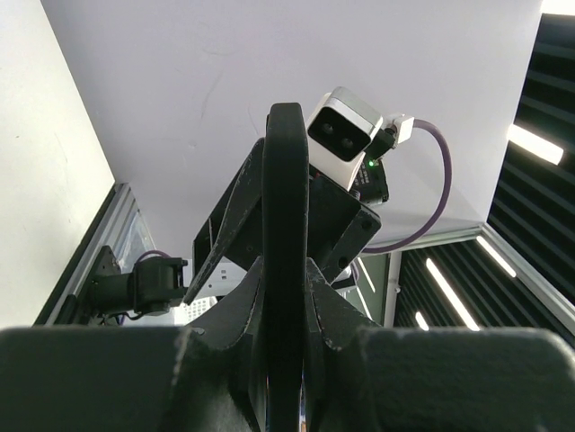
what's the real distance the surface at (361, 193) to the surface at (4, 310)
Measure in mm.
Approx. 406 mm
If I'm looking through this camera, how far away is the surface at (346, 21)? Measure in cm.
Approx. 67.8 cm
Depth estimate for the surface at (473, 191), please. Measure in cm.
Approx. 98.5 cm
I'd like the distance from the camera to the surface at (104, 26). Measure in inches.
Approx. 24.3 in
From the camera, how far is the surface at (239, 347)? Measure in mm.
Approx. 59 mm
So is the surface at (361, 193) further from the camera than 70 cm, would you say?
Nope
